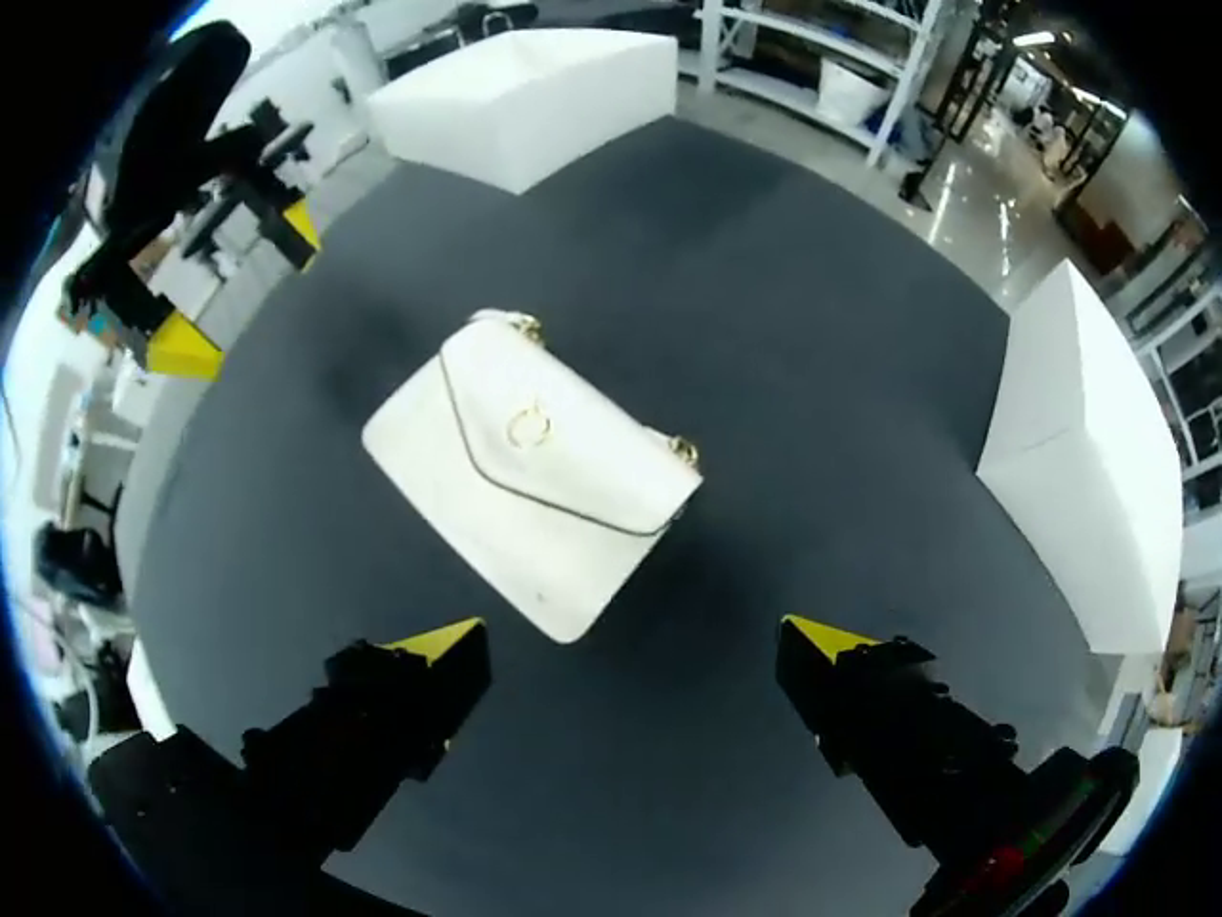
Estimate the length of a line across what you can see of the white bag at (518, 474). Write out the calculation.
Actual size: about 13.0 cm
Edge pixels: (457, 552), (590, 385)
Apparent size = sqrt((590 - 457)^2 + (552 - 385)^2) = 213 px
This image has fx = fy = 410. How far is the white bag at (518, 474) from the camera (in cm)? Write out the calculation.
Depth = focal length * actual size / apparent size = 410 * 13.0 / 213 = 25.0 cm
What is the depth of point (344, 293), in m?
0.355
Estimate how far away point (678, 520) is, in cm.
27.9
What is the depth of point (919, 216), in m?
1.271
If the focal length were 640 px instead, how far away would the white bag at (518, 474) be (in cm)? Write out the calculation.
Depth = focal length * actual size / apparent size = 640 * 13.0 / 213 = 39.1 cm
